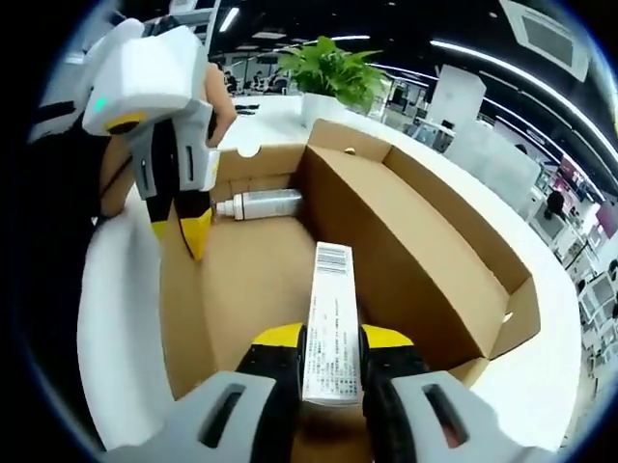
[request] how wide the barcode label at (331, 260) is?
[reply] About 2.1 centimeters.
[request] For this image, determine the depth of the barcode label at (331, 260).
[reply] About 14.0 centimeters.
